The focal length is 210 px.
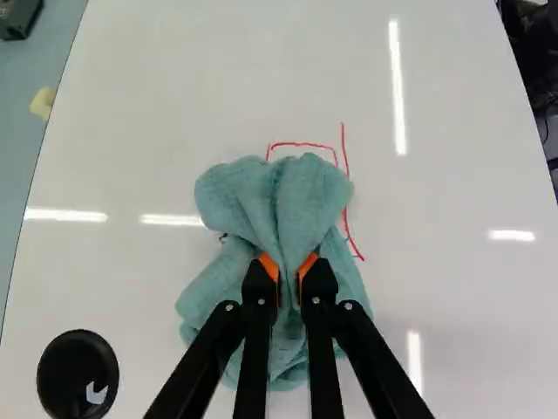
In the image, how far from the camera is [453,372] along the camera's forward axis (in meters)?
0.18

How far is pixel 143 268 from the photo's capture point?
0.689ft

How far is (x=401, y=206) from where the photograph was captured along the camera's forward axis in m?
0.22

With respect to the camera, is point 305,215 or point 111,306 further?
point 111,306

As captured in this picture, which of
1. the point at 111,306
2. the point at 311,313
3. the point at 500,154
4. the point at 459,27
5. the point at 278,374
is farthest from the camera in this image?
the point at 459,27

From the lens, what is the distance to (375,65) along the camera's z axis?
25.8 cm

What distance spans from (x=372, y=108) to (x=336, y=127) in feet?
0.17

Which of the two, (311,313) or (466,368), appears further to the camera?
(466,368)

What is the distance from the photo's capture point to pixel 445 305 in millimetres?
198

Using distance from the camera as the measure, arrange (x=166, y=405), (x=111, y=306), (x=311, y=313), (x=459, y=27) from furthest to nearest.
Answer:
(x=459, y=27) > (x=111, y=306) > (x=311, y=313) > (x=166, y=405)

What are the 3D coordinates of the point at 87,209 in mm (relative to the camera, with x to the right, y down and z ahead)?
(-217, -9, 223)

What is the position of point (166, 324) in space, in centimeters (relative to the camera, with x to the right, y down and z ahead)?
(-11.5, 10.2, 19.9)

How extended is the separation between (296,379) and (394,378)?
11.9cm

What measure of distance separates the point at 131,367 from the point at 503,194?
0.42 m

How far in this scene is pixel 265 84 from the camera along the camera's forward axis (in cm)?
25.4

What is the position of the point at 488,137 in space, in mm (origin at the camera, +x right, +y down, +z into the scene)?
(233, -92, 234)

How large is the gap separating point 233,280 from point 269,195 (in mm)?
80

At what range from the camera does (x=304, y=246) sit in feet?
0.55

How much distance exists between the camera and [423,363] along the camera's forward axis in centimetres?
18.8

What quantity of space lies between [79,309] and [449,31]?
0.55 meters

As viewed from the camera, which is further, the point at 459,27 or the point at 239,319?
the point at 459,27

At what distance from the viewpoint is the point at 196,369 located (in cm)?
9.1

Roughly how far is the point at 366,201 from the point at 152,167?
0.787 ft
